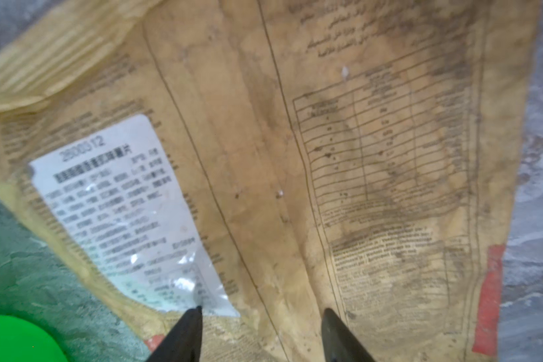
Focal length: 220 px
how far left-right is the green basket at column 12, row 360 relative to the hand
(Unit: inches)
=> left by 6.0 in
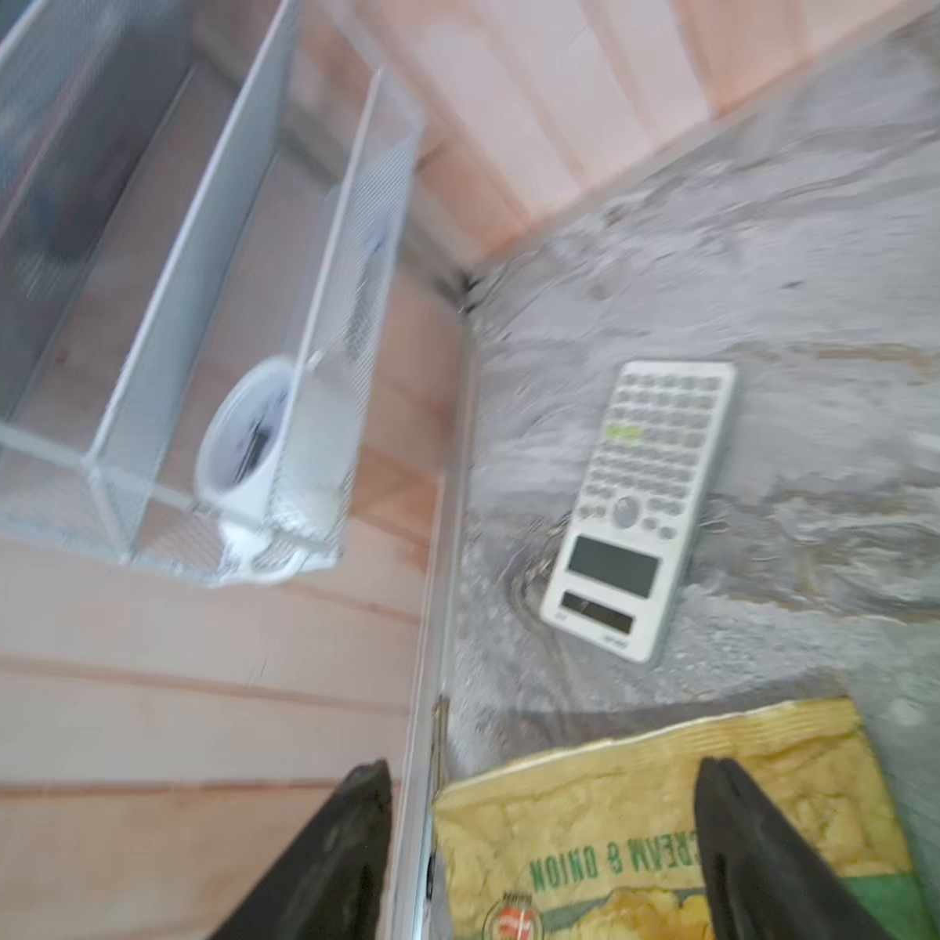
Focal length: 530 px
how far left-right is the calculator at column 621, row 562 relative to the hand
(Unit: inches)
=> right by 1.7 in
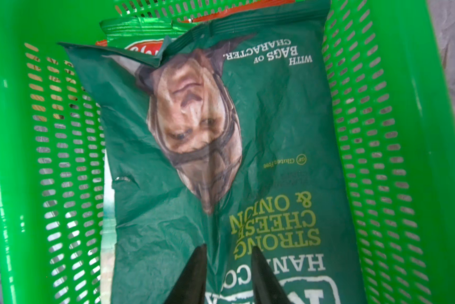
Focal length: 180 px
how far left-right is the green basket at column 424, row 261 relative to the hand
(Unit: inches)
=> right by 4.3 in
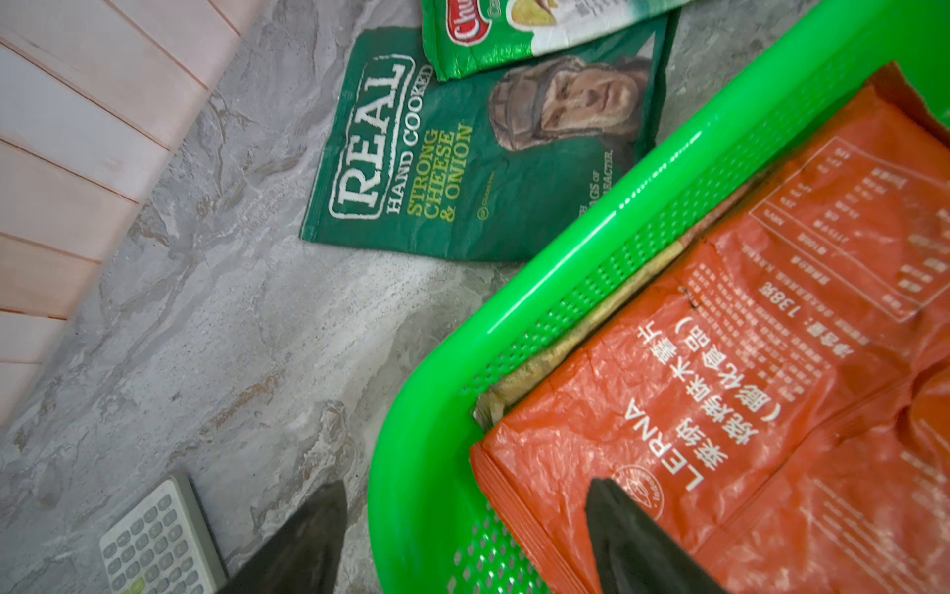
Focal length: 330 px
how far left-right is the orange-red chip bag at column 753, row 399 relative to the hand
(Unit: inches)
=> right by 5.4 in
